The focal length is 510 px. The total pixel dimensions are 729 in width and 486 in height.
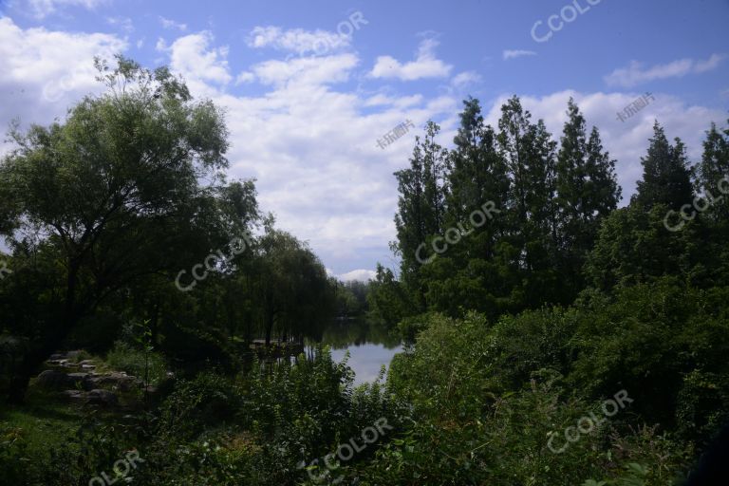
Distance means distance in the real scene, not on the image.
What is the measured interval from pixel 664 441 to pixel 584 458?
0.92m

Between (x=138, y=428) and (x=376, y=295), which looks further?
(x=376, y=295)

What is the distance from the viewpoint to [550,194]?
28891mm

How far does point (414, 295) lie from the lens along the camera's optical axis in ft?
96.3

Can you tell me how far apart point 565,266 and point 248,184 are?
17.4m

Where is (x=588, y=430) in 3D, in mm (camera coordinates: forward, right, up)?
(4215, 1862, -1561)

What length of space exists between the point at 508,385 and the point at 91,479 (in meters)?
9.22

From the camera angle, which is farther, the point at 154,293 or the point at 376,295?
the point at 376,295

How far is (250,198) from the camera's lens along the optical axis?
747 inches

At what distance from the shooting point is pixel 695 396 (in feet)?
26.0

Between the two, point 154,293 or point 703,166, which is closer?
point 154,293

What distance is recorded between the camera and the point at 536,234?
2448 cm

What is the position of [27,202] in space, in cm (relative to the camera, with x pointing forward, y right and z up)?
(1470, -980, 117)

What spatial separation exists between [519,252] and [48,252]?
61.0ft

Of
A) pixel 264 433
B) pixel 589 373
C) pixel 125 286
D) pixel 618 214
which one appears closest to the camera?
pixel 264 433

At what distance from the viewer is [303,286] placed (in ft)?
105

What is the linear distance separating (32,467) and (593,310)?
42.0ft

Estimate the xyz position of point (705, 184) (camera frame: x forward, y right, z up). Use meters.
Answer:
(31.02, 20.91, 3.58)

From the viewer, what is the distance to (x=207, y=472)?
172 inches

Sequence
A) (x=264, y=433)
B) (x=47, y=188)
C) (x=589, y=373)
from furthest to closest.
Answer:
(x=47, y=188)
(x=589, y=373)
(x=264, y=433)

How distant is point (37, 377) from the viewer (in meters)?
17.2

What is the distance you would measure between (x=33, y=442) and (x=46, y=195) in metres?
8.96

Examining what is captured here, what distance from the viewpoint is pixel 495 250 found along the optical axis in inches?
934
